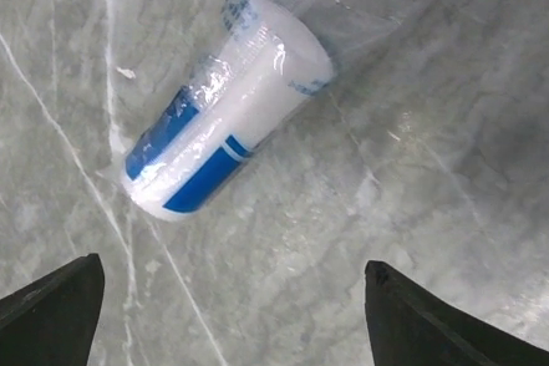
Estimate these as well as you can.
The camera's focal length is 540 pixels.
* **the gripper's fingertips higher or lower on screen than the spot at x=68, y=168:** lower
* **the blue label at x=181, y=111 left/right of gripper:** left
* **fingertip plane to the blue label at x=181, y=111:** 5 cm
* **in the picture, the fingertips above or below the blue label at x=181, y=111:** below
